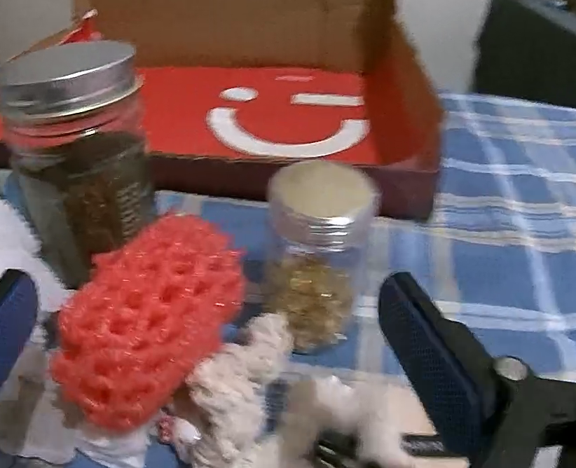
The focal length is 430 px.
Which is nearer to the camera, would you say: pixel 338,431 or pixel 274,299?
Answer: pixel 338,431
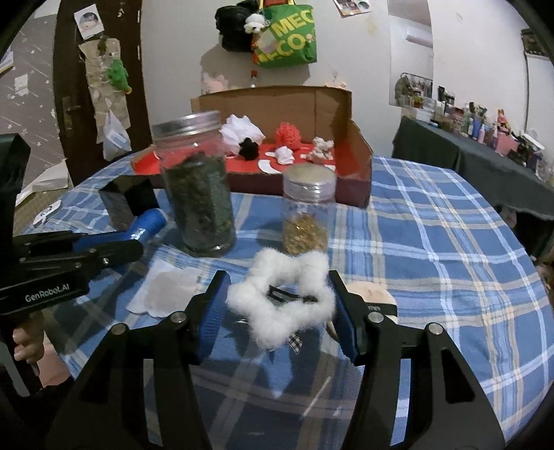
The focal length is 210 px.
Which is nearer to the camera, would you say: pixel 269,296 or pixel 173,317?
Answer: pixel 173,317
